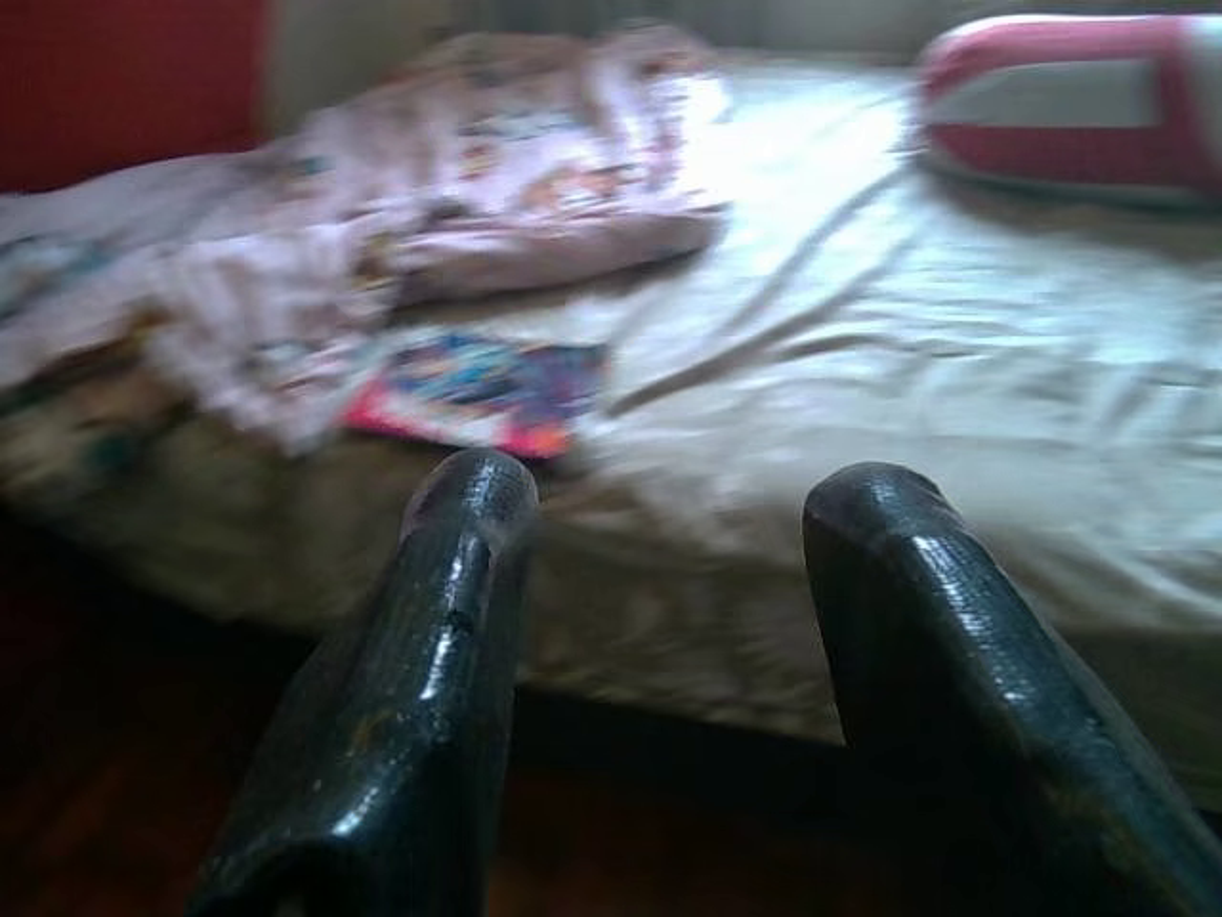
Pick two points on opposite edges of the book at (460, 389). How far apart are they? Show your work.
Physical size ≈ 20.5 cm
Opposite edges: (370, 380), (589, 404)
Size in the image = sqrt((589 - 370)^2 + (404 - 380)^2) = 220 px
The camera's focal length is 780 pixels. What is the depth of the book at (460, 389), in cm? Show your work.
Distance = focal length * physical size / size in the image = 780 * 20.5 / 220 = 72.7 cm
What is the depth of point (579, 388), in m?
0.676
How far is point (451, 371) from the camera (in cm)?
71.0
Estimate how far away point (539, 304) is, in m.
0.814
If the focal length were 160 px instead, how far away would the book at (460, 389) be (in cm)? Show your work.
Distance = focal length * physical size / size in the image = 160 * 20.5 / 220 = 14.9 cm
